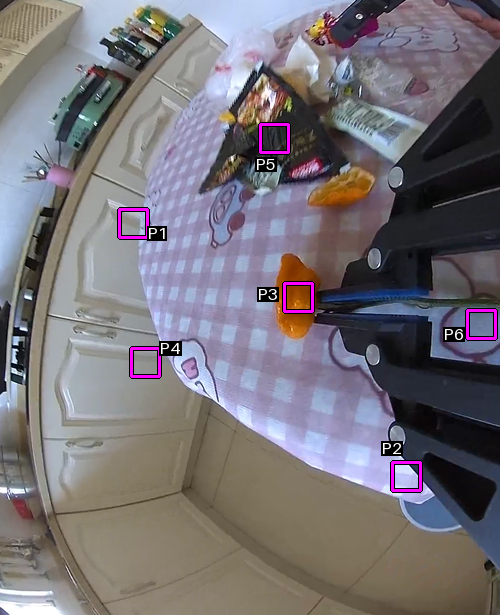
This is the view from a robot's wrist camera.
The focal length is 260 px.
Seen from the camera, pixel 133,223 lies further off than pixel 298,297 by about 60.3 centimetres.
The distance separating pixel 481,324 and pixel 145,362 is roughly 90.5 centimetres.
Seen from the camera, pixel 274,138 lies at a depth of 15.5 centimetres.
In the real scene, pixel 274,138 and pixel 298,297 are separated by 12.4 centimetres, point to point.
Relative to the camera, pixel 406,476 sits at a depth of 9.1 centimetres.
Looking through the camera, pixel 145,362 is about 84.0 centimetres away.
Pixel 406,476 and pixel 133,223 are 82.3 centimetres apart.
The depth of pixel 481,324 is 8.1 centimetres.
